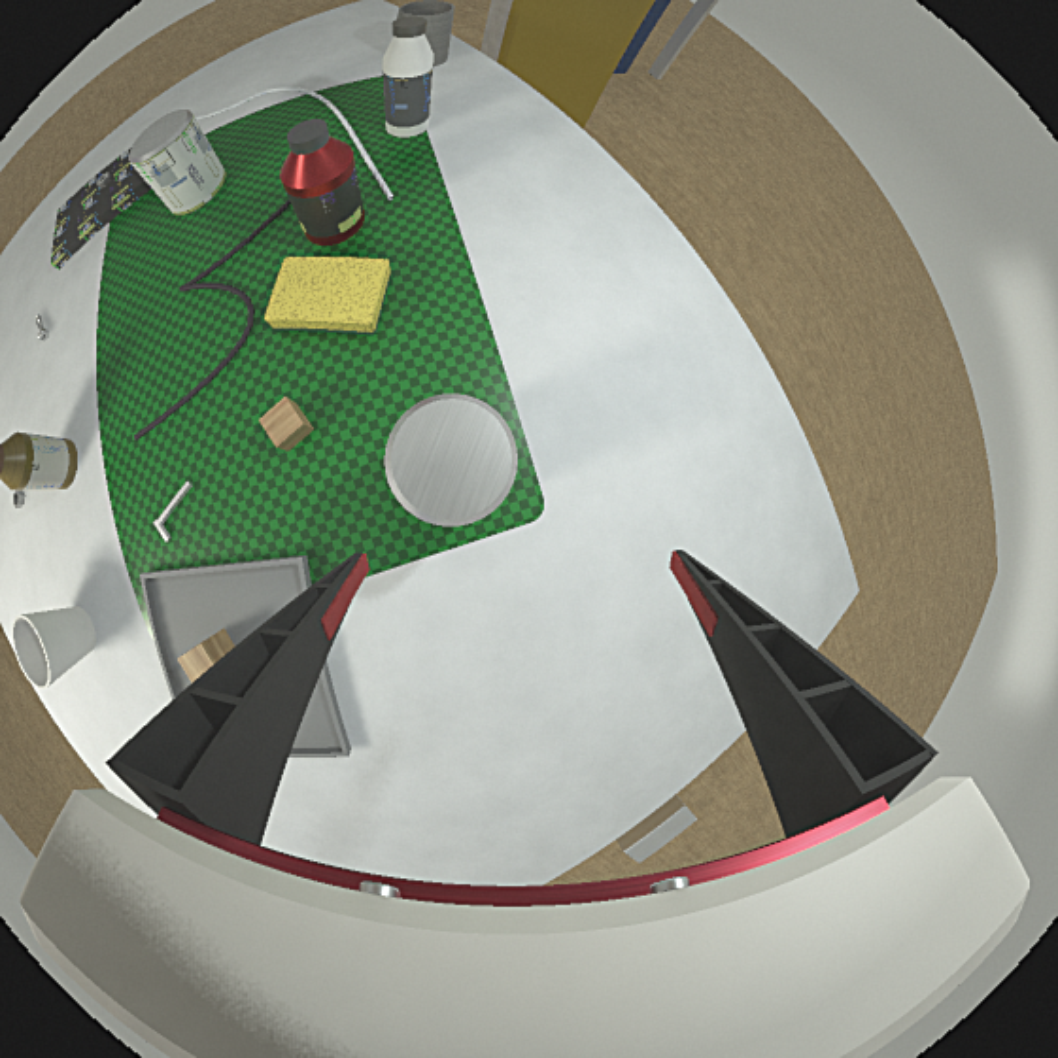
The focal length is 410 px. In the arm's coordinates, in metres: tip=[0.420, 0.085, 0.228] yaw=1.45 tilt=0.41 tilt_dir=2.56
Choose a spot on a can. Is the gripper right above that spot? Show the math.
Can: at (450, 460)
Spot straight below the gripper: (472, 524)
Error right in the picture ≈ -0.020 m
Error up in the picture ≈ 0.042 m
Picture right, in the arm's axes = (cos(yaw), sin(yaw)) = (cos(1.45), sin(1.45)) = (0.121, 0.993)
Picture up, in the arm's axes = (-sin(yaw), cos(yaw)) = (-0.993, 0.121)
Move = error right · picture right + error up · picture up = -0.020 · (0.121, 0.993) + 0.042 · (-0.993, 0.121) = (-0.044, -0.015) m
New position = tip + move = (0.420, 0.085) + (-0.044, -0.015) = (0.376, 0.070) m
Length of the move = √((-0.044)² + (-0.015)²) = 0.046 m
Lined up (within 0.02 m)? 0.046 ≥ 0.02, so no
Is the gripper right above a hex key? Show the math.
Hex key: at (169, 511)
Spot straight below the gripper: (472, 524)
Error right in the picture ≈ -0.279 m
Error up in the picture ≈ 0.018 m
Picture right, in the arm's axes = (cos(yaw), sin(yaw)) = (cos(1.45), sin(1.45)) = (0.121, 0.993)
Picture up, in the arm's axes = (-sin(yaw), cos(yaw)) = (-0.993, 0.121)
Move = error right · picture right + error up · picture up = -0.279 · (0.121, 0.993) + 0.018 · (-0.993, 0.121) = (-0.052, -0.275) m
New position = tip + move = (0.420, 0.085) + (-0.052, -0.275) = (0.368, -0.190) m
Length of the move = √((-0.052)² + (-0.275)²) = 0.280 m
Lined up (within 0.02 m)? 0.280 ≥ 0.02, so no
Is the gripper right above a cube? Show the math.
Cube: at (286, 424)
Spot straight below the gripper: (472, 524)
Error right in the picture ≈ -0.147 m
Error up in the picture ≈ 0.081 m
Picture right, in the arm's axes = (cos(yaw), sin(yaw)) = (cos(1.45), sin(1.45)) = (0.121, 0.993)
Picture up, in the arm's axes = (-sin(yaw), cos(yaw)) = (-0.993, 0.121)
Move = error right · picture right + error up · picture up = -0.147 · (0.121, 0.993) + 0.081 · (-0.993, 0.121) = (-0.098, -0.136) m
New position = tip + move = (0.420, 0.085) + (-0.098, -0.136) = (0.322, -0.051) m
Length of the move = √((-0.098)² + (-0.136)²) = 0.168 m
Lined up (within 0.02 m)? 0.168 ≥ 0.02, so no
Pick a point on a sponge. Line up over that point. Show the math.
Sponge: at (329, 295)
Spot straight below the gripper: (472, 524)
Error right in the picture ≈ -0.121 m
Error up in the picture ≈ 0.188 m
Picture right, in the arm's axes = (cos(yaw), sin(yaw)) = (cos(1.45), sin(1.45)) = (0.121, 0.993)
Picture up, in the arm's axes = (-sin(yaw), cos(yaw)) = (-0.993, 0.121)
Move = error right · picture right + error up · picture up = -0.121 · (0.121, 0.993) + 0.188 · (-0.993, 0.121) = (-0.201, -0.097) m
New position = tip + move = (0.420, 0.085) + (-0.201, -0.097) = (0.219, -0.012) m
Length of the move = √((-0.201)² + (-0.097)²) = 0.223 m
Already lined up (within 0.02 m)? 0.223 ≥ 0.02, so no
